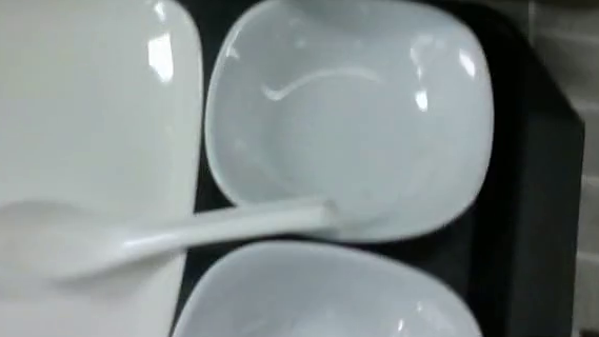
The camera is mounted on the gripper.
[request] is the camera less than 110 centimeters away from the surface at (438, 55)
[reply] Yes
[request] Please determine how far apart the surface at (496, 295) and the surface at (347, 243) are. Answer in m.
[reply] 0.066 meters
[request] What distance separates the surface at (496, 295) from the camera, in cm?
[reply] 40.7 centimeters
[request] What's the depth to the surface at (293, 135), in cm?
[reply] 45.1 centimeters
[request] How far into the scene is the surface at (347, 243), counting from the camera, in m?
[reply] 0.426 meters
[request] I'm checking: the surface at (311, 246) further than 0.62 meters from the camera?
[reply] No
